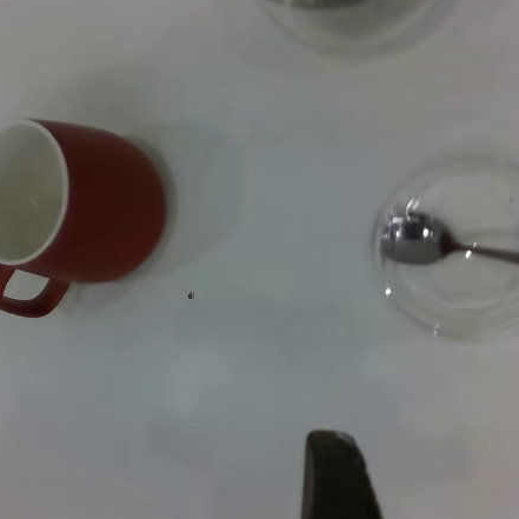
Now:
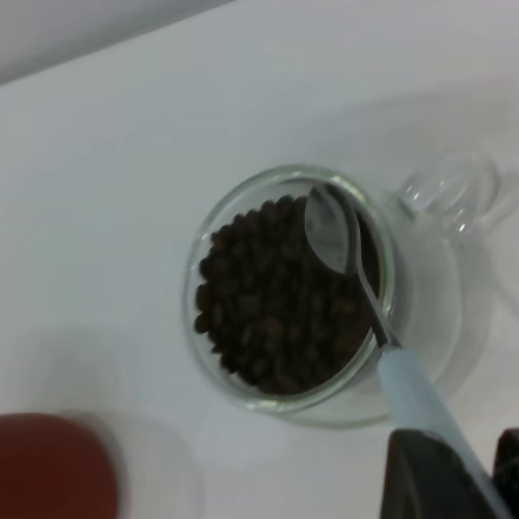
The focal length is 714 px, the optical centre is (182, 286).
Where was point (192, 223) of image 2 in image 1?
out of view
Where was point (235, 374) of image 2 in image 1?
out of view
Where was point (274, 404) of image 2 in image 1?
out of view
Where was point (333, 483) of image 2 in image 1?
[353, 108]
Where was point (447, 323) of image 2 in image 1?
out of view
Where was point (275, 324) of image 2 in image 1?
out of view
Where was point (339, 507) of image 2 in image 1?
[361, 125]
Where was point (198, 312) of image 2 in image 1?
out of view
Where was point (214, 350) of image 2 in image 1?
out of view
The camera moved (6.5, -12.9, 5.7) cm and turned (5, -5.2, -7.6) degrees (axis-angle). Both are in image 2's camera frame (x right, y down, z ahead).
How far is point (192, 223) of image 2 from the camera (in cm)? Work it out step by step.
Match in image 1: out of view, so can't triangulate
Estimated depth ≈ 38.5 cm
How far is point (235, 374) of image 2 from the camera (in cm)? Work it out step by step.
Match in image 1: out of view, so can't triangulate
Estimated depth ≈ 26.3 cm
